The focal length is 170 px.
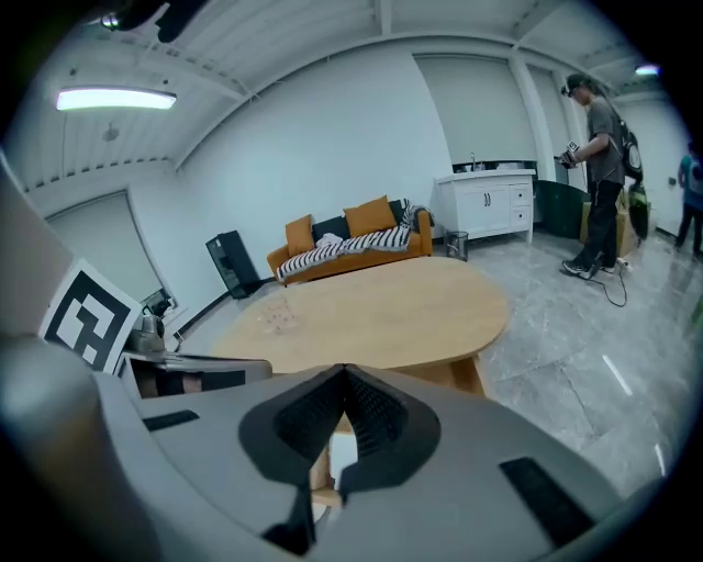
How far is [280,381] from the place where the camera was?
8.1 centimetres

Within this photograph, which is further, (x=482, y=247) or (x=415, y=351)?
(x=482, y=247)

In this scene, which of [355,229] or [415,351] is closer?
[415,351]

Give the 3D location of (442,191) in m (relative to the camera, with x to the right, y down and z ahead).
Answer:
(1.039, -1.011, 1.548)

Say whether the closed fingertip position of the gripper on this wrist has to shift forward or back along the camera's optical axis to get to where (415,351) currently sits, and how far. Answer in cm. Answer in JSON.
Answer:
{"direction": "forward", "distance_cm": 19.0}

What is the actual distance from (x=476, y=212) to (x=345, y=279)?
1564 mm

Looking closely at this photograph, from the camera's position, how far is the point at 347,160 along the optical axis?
1710 mm

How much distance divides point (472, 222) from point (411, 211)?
2.140ft

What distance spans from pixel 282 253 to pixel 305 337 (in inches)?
66.63

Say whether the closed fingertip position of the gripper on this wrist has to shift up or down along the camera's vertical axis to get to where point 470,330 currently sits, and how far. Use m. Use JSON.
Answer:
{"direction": "down", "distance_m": 0.045}

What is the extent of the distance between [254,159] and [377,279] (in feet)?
8.180

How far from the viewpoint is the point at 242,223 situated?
2.259 meters

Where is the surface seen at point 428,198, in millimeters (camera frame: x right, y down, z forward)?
(978, -1026, 1755)

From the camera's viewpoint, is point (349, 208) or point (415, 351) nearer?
point (415, 351)

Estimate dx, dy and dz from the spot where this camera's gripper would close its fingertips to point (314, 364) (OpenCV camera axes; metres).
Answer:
(-0.066, 0.127, 0.234)

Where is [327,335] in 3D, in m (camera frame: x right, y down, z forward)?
(-0.051, 0.136, 0.419)

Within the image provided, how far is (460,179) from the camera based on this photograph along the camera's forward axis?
1.207 meters

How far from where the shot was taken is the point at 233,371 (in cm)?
11.3

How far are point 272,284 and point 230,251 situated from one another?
0.843 m

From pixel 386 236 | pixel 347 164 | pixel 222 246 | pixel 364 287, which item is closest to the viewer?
pixel 364 287

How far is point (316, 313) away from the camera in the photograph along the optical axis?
53.3cm

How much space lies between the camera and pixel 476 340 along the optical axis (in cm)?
26.2

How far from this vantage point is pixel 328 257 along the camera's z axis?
159.8 centimetres

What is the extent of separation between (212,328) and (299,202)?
2.060 m

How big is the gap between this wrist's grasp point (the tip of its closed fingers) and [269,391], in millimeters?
47

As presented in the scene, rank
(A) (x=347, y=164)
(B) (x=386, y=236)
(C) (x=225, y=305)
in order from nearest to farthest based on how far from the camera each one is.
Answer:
(B) (x=386, y=236), (A) (x=347, y=164), (C) (x=225, y=305)

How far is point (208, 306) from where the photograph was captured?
2.462m
